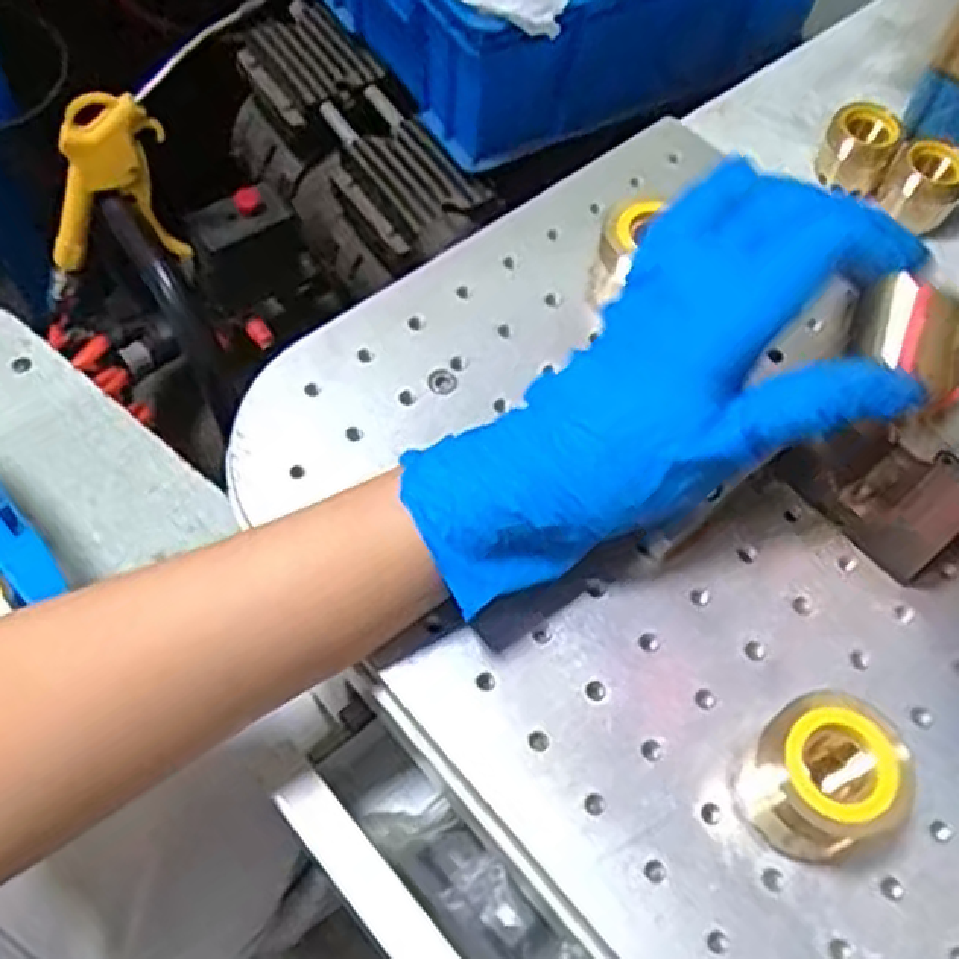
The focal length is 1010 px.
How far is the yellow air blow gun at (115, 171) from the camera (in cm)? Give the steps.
Edges: (68, 105), (68, 296)
True size ≈ 13.9 cm
Size in the image = 296 - 105 = 191 px
Depth = focal length * true size / size in the image = 1010 * 13.9 / 191 = 73.5 cm
